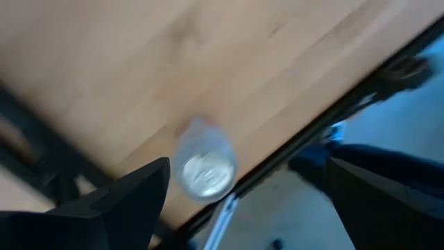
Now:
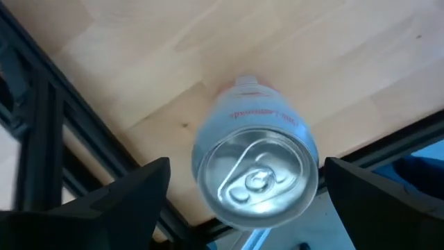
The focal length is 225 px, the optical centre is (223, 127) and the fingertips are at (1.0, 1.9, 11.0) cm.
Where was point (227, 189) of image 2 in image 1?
[192, 184]
